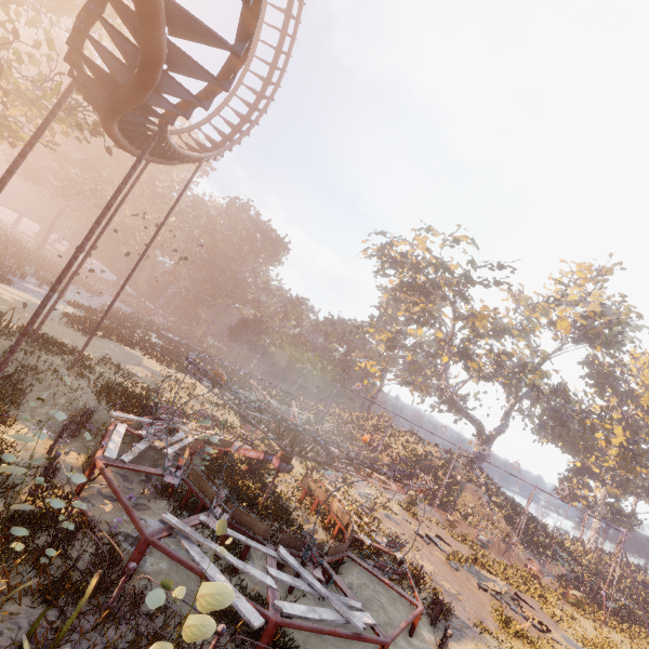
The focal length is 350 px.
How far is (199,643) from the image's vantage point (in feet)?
21.7

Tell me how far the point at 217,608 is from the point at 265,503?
344 inches

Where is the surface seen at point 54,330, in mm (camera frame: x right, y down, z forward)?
(-16012, 345, 20258)

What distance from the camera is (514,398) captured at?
4447 cm

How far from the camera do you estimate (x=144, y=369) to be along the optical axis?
939 inches

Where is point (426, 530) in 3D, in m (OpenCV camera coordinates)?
(6.90, 13.95, 23.71)

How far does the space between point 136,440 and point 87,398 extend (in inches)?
103

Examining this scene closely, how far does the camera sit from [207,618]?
516 cm

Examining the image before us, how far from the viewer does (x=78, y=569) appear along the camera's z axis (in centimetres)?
671

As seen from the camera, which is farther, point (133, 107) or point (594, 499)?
point (594, 499)

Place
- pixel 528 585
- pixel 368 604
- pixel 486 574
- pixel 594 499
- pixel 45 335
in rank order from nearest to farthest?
pixel 368 604, pixel 45 335, pixel 486 574, pixel 528 585, pixel 594 499

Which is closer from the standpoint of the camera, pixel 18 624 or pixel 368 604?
pixel 18 624

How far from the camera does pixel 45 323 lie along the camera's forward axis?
67.2 ft

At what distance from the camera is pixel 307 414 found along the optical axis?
1725 inches

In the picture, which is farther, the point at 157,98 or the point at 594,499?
the point at 594,499

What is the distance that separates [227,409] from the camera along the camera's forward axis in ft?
82.1

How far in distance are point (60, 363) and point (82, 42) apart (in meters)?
12.3

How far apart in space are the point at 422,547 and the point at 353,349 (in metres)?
50.9

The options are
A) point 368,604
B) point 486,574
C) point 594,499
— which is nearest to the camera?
point 368,604

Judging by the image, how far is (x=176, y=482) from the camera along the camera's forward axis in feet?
29.0

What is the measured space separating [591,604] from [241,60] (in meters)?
38.2

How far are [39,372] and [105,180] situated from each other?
50456 millimetres

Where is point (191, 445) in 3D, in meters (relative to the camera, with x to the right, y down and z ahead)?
(-5.04, 4.57, 13.10)
